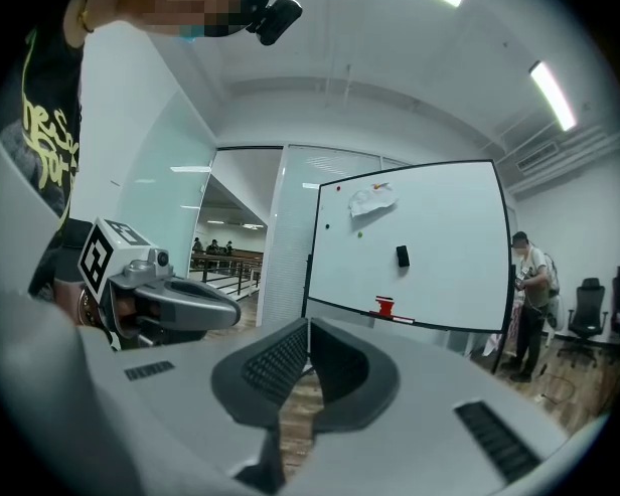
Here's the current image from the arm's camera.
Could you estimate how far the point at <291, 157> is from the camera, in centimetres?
about 147.4 centimetres
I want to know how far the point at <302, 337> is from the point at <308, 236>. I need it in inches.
about 48.1 inches
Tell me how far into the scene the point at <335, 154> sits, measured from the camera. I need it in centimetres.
about 141.6 centimetres
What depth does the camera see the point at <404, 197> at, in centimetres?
about 74.8 centimetres
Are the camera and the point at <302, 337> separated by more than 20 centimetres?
no
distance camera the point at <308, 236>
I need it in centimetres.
about 130.5 centimetres
